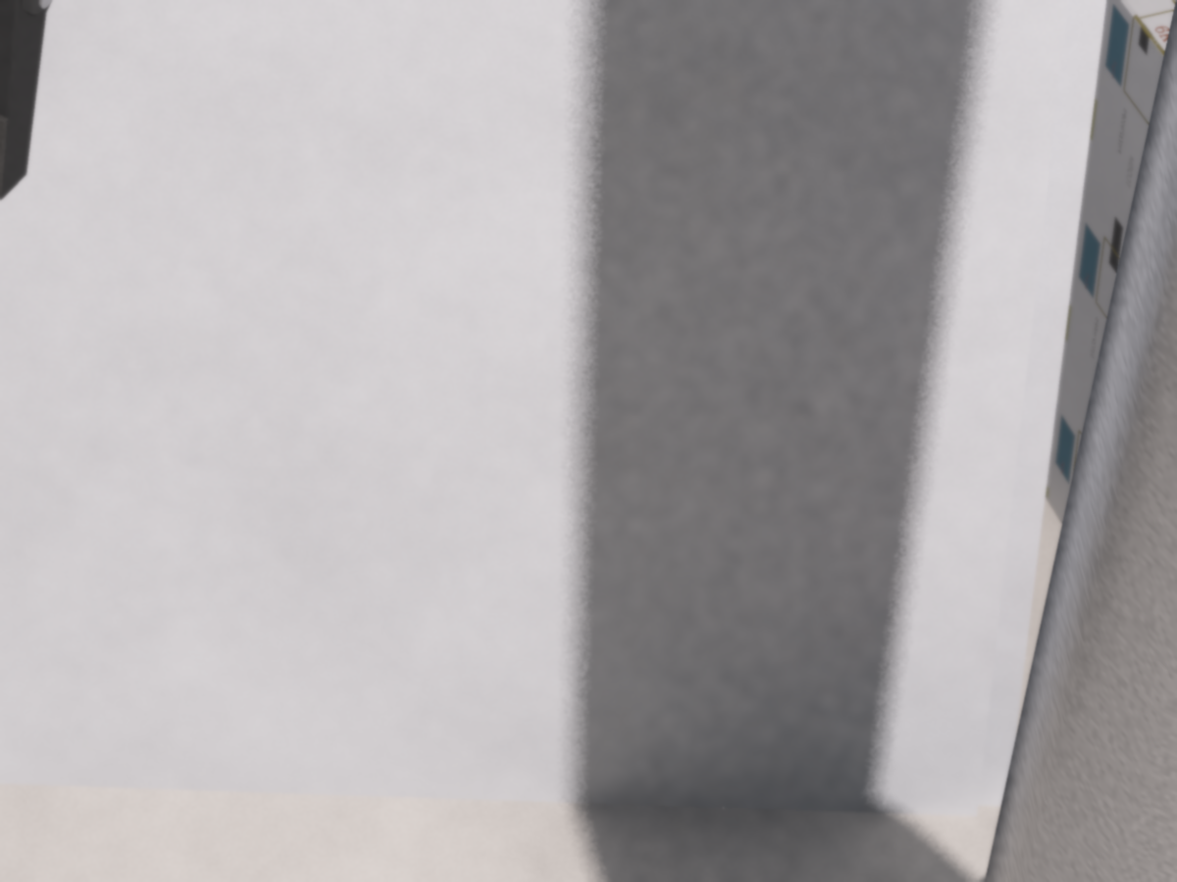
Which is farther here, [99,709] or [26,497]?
[99,709]

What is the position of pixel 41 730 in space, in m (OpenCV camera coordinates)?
(-0.140, 0.074, 0.762)

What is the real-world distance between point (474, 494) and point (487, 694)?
2.85 inches

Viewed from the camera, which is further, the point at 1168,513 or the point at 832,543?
the point at 832,543

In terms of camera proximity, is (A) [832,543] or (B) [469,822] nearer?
(A) [832,543]

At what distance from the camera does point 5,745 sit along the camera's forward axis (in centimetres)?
76.7

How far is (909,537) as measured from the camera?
69.0 centimetres

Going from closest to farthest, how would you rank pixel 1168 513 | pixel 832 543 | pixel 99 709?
pixel 1168 513 < pixel 832 543 < pixel 99 709

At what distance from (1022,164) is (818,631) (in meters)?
0.15

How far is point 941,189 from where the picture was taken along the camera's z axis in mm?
615

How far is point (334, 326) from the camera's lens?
65.3 centimetres

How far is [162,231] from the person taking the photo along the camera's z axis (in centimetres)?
63.6

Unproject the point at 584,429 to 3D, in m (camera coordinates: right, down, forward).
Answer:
(-0.001, -0.003, 0.671)

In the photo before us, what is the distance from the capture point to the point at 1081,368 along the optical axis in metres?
0.79

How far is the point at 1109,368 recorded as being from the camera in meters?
0.34

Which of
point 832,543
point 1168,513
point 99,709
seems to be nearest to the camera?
point 1168,513

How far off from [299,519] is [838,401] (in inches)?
5.19

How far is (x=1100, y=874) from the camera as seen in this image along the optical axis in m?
0.38

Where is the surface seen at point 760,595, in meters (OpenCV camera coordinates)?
(0.041, 0.037, 0.708)

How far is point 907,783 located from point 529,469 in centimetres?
14.4

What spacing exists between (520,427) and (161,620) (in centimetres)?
11.5

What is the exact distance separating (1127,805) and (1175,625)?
0.116 ft

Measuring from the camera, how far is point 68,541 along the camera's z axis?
70.9 centimetres
